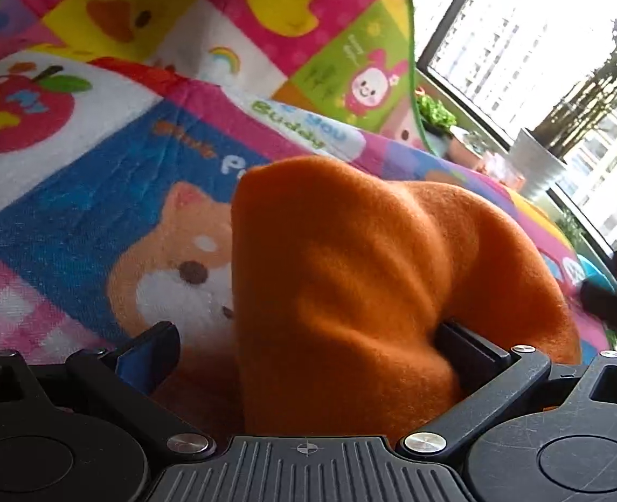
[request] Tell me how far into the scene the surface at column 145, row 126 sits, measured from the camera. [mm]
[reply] Around 262 mm.
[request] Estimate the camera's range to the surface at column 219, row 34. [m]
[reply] Approximately 0.478 m.
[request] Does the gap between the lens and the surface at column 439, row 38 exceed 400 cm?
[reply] Nope
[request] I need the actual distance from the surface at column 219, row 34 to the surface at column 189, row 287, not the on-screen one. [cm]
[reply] roughly 42.3 cm
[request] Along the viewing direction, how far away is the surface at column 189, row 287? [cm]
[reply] 19.5 cm or so.
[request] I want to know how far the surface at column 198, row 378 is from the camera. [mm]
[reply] That's 163 mm.
